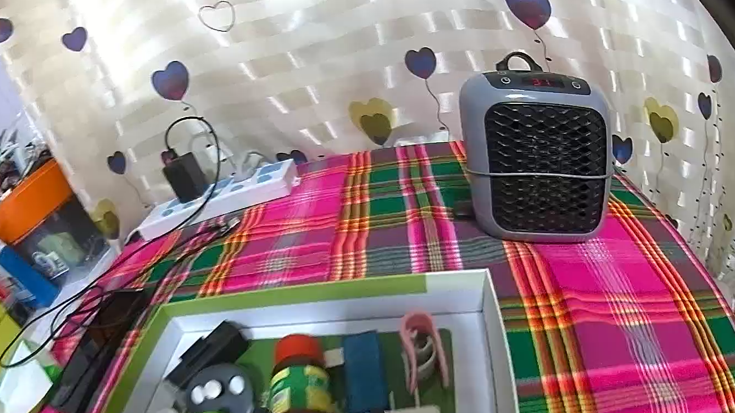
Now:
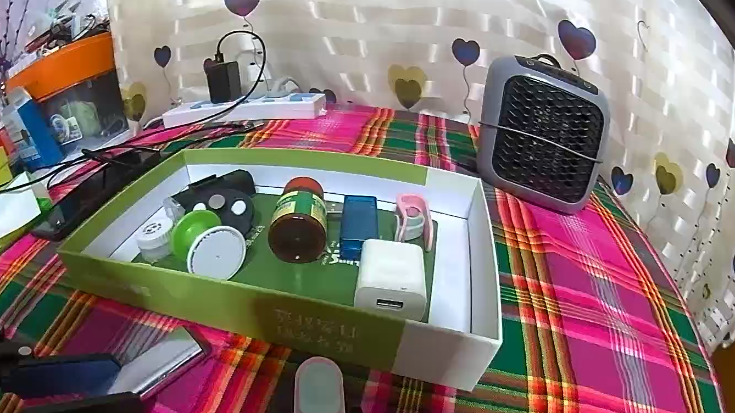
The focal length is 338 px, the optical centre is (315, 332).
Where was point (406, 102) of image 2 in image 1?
[378, 139]
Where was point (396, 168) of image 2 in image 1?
[391, 282]
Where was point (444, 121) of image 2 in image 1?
[424, 147]
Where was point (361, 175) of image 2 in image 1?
[355, 299]
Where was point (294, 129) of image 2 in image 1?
[272, 220]
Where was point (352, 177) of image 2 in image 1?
[346, 304]
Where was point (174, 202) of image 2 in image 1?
[171, 384]
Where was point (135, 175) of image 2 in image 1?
[128, 328]
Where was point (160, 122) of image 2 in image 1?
[138, 235]
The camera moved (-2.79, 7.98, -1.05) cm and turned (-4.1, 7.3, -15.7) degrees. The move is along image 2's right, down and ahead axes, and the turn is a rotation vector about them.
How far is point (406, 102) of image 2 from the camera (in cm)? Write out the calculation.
In image 1: (378, 139)
Lens distortion: too large to triangulate
Depth by eye ~ 42.2 cm
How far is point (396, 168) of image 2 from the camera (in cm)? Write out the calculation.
In image 1: (391, 282)
Lens distortion: too large to triangulate
Depth by eye ~ 20.7 cm
